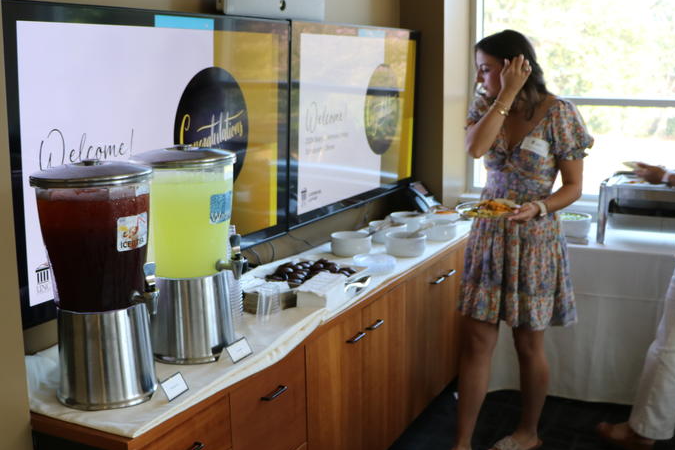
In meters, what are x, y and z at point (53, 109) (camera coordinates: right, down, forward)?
(-0.62, -0.25, 1.74)

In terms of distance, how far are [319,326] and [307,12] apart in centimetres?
118

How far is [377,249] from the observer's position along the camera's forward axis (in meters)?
3.08

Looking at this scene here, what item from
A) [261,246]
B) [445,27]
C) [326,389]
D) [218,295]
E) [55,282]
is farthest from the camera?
[445,27]

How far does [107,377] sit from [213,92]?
0.97 meters

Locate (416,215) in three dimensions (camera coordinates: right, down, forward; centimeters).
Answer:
(34, -4, 350)

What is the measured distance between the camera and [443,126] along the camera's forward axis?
3855 mm

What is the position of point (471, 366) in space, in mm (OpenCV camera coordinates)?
(453, 479, 2763)

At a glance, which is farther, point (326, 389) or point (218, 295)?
point (326, 389)

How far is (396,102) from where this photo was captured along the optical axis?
3.59 meters

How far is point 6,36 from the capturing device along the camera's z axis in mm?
1604

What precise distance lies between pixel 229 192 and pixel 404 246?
1187 millimetres

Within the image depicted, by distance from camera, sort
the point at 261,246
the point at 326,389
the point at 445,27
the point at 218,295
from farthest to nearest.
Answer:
the point at 445,27 > the point at 261,246 > the point at 326,389 > the point at 218,295

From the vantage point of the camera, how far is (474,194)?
4237 millimetres

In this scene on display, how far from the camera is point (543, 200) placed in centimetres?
261

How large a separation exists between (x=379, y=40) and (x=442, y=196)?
91 cm

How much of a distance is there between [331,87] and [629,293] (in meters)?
1.41

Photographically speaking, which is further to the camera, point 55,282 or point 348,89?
point 348,89

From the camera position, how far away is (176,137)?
215 centimetres

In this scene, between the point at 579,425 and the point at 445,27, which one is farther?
the point at 445,27

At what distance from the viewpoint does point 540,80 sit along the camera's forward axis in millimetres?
2604

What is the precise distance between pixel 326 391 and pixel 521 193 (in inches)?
35.9

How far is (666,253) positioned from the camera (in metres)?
3.14
